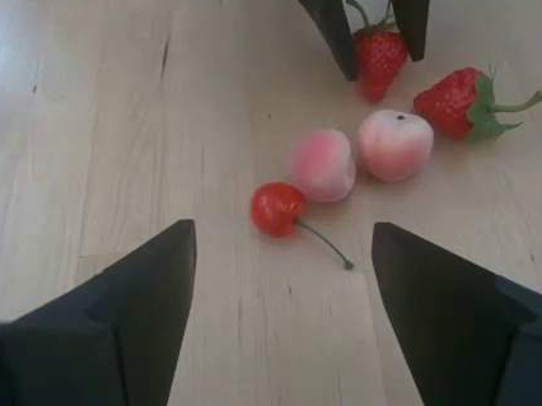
does the gripper need to shift right to line up with the thin stem
Return a boolean.
Answer: true
How far in front of the end effector tip, along its axis, is the thin stem? (in centimeters) Just the number.
Answer: 7
